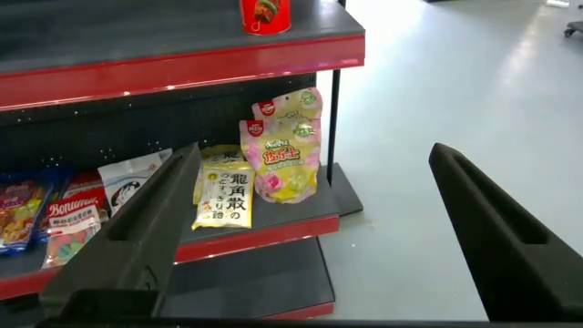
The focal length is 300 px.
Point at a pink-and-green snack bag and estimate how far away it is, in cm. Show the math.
Position in the image: (280, 141)
Edge pixels: (248, 161), (318, 161)
Size in pixels = 318 - 248 = 70 px
Real size: about 15.2 cm
Distance from the camera = focal length * real size / size in pixels = 300 * 15.2 / 70 = 65.1 cm
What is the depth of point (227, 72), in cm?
37.0
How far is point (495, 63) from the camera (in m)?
2.17
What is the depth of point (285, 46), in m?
0.37
